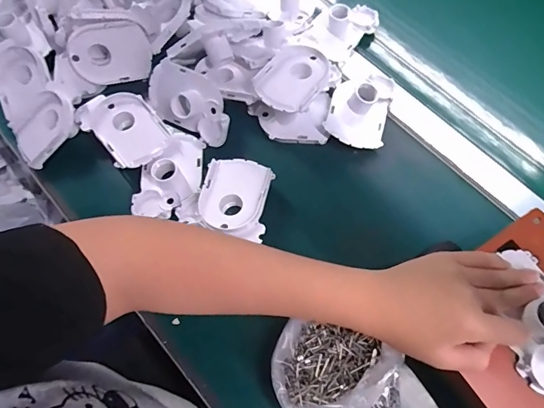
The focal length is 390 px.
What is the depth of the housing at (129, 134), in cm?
43.9
